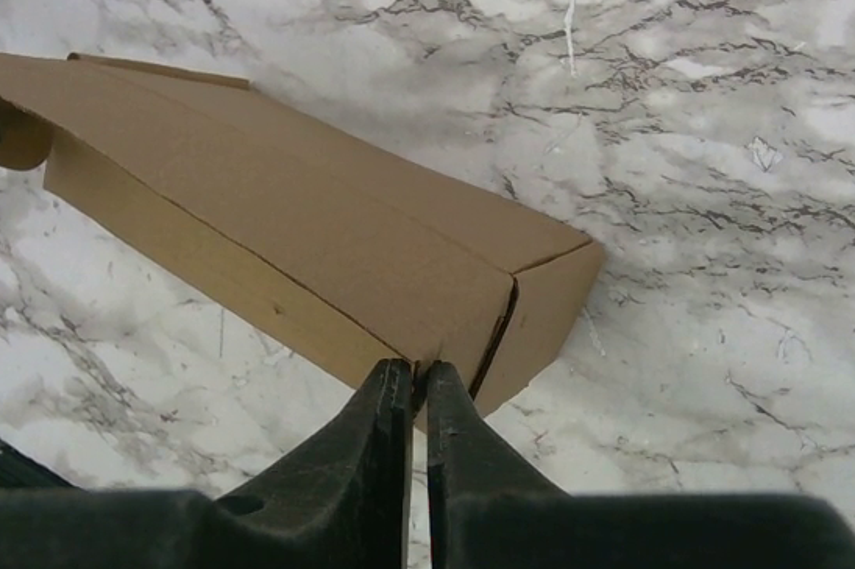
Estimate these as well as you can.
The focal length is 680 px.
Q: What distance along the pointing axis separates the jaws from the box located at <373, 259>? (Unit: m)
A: 0.034 m.
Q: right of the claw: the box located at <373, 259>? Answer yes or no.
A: No.
